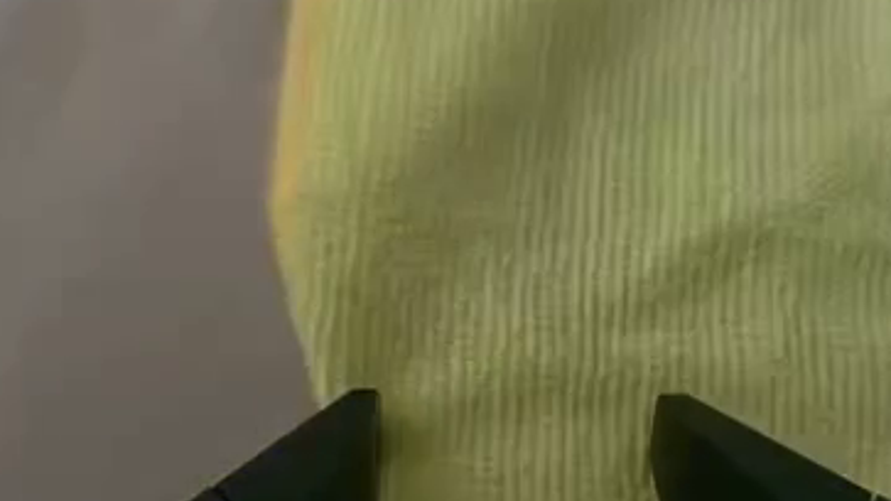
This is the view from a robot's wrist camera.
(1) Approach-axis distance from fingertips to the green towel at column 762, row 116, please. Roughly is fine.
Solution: About 20 millimetres, forward only.
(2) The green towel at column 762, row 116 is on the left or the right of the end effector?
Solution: Right for the green towel at column 762, row 116.
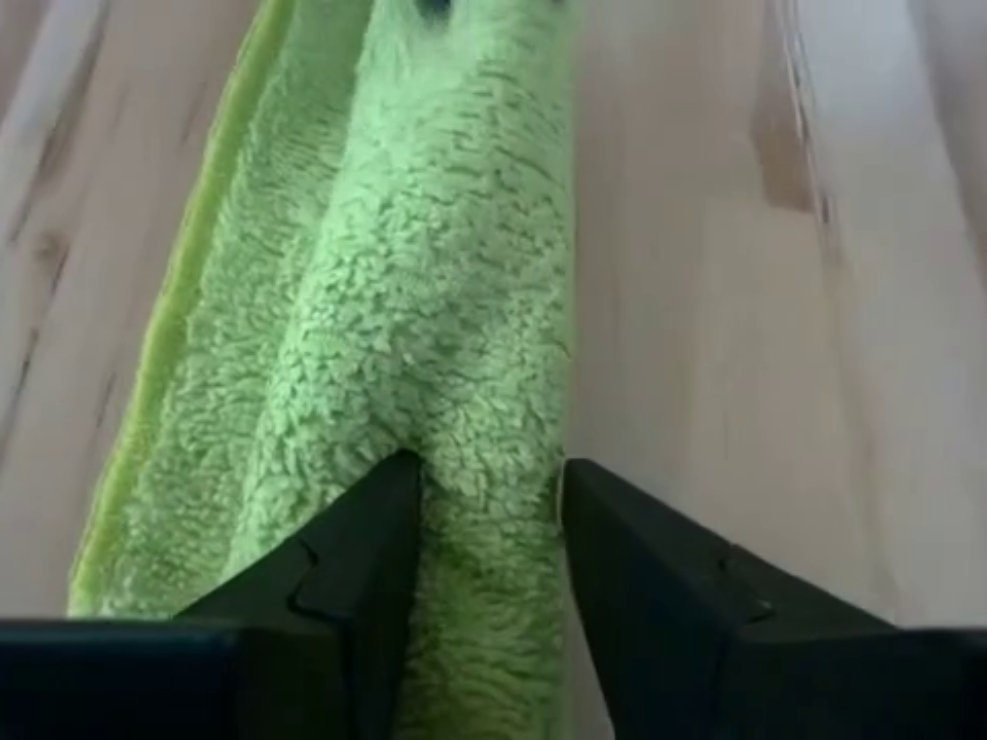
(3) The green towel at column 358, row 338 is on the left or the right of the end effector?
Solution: Left for the green towel at column 358, row 338.
